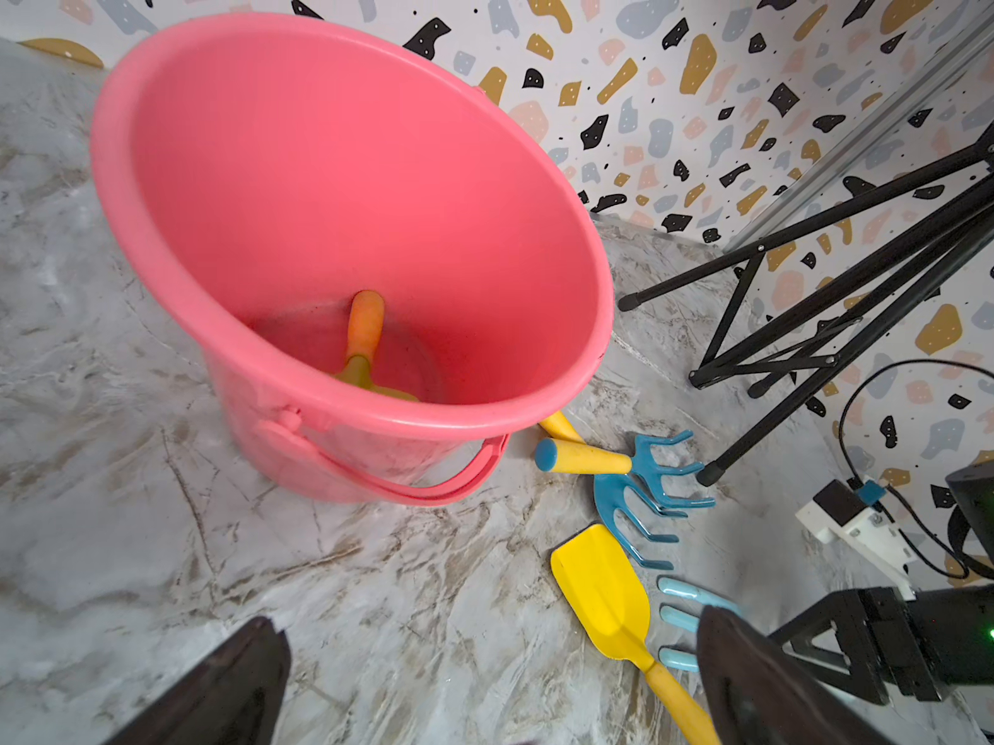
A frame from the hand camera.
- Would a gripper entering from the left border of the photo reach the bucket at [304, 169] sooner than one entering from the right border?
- yes
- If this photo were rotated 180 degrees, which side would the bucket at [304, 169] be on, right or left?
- right
